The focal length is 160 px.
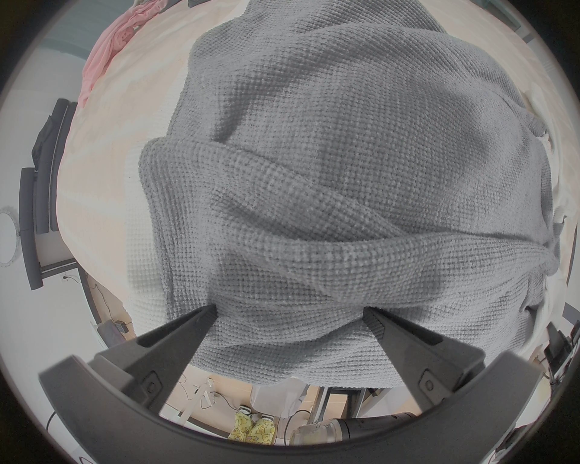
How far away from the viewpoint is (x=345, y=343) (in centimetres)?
7.9

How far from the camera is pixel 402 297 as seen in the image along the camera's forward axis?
6.6cm

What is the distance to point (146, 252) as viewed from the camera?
9.8 centimetres

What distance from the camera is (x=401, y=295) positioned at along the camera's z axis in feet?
0.219

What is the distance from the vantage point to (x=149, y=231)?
0.319 feet

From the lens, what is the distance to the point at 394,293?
6.7cm

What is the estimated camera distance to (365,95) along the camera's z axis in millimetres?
59

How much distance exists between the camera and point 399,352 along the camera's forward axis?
51mm

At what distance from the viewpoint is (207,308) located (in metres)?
0.077
